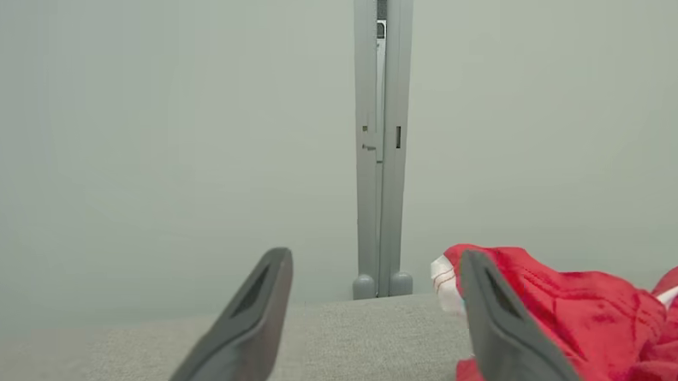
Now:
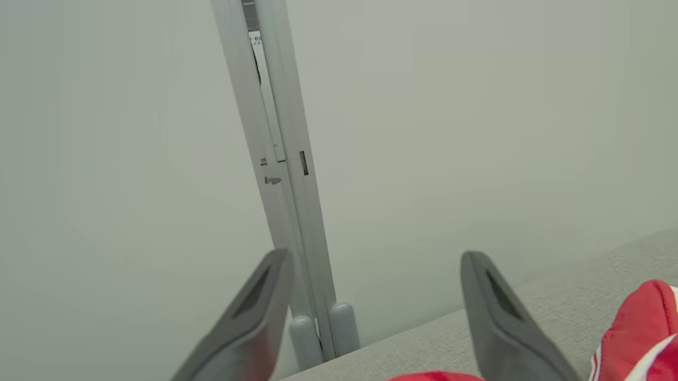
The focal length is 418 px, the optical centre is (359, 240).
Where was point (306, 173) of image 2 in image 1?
[399, 147]
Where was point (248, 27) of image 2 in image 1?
[377, 17]
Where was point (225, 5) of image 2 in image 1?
out of view
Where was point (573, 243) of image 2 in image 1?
[639, 272]
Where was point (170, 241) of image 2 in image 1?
[274, 183]
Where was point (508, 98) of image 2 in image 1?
[596, 115]
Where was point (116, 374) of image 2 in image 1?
[205, 287]
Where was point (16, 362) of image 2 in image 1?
[133, 256]
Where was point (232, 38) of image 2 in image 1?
[361, 20]
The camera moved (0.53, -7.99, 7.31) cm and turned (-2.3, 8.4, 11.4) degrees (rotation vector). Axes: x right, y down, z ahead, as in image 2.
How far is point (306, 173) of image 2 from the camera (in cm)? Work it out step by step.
Match in image 1: (399, 147)
Lens distortion: small
With the camera's turn undone = (399, 147) rotated by (2.3, -8.4, -11.4) degrees = (317, 129)
Parallax in y = 129 - 173 = -44 px
Pixels from centre = 129 - 240 = -111 px
Depth = (focal length * move down - pixels from centre * move ahead) / parallax = (418 * (-7.99) - (-111) * 7.31) / (-44) = (-3339.82 - (-811.41)) / (-44) = -2528.41 / (-44) = 57.5 cm
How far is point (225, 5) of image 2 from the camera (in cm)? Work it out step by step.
Match in image 1: out of view, so can't triangulate
Depth ~ 46.7 cm
